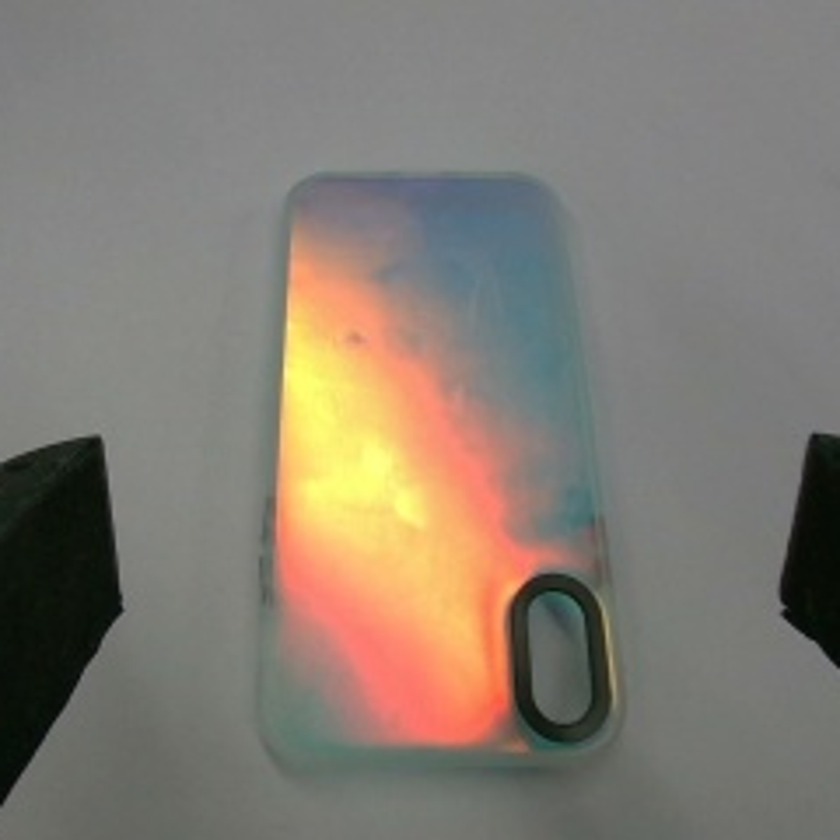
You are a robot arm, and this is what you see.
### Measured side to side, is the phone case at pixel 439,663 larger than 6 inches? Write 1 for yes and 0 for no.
0

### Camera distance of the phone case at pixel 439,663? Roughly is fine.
~0.15 metres

